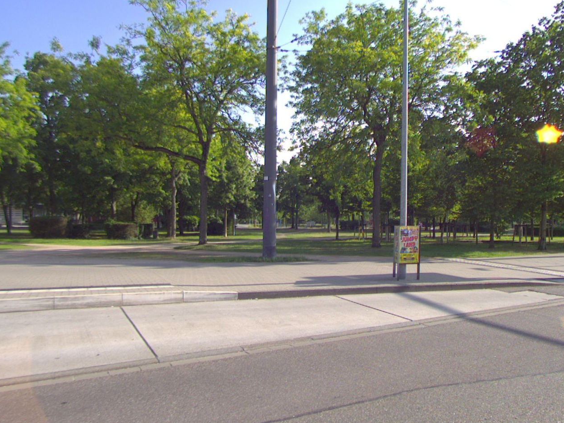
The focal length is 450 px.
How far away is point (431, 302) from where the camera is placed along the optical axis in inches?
325

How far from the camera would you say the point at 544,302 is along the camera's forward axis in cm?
862

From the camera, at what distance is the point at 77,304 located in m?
7.22

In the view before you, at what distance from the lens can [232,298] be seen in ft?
26.7

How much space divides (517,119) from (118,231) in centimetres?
2818

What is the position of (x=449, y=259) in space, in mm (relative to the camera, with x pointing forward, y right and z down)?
(15981, 6124, 1697)

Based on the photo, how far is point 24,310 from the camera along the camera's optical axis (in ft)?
22.4

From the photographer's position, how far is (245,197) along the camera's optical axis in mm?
41748

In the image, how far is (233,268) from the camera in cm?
1227

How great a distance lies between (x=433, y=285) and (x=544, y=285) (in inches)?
124

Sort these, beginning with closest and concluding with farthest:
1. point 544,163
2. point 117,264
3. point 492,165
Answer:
point 117,264 < point 544,163 < point 492,165

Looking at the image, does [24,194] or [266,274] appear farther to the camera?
[24,194]

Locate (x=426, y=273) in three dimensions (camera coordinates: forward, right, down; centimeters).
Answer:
(1144, 377, 156)

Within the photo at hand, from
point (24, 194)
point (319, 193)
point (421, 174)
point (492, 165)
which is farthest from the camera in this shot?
point (24, 194)

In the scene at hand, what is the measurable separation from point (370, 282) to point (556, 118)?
1596 cm

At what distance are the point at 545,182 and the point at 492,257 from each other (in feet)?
21.3

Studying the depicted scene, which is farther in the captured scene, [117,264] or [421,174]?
[421,174]

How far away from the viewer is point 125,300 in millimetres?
7527

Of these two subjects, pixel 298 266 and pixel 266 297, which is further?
pixel 298 266

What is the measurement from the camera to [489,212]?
21417mm

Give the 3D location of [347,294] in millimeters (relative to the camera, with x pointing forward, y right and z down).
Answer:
(8897, 1332, 1607)

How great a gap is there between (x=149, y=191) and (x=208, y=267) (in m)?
27.5

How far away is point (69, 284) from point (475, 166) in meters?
18.9
